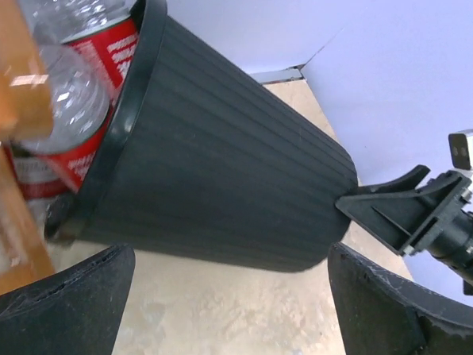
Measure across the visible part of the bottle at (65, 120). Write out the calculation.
Actual size ≈ 7.4 cm
Opposite edges: (54, 171), (81, 57)
Size in pixels = √((81 − 54)² + (171 − 57)²) = 117 px
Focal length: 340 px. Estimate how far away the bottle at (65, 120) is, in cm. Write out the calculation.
Depth = focal length × actual size / size in pixels = 340 × 7.4 / 117 = 21.5 cm
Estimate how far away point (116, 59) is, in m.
0.283
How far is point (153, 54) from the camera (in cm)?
22.8
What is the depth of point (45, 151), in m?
0.208
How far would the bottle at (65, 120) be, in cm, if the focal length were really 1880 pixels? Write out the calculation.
Depth = focal length × actual size / size in pixels = 1880 × 7.4 / 117 = 118.9 cm
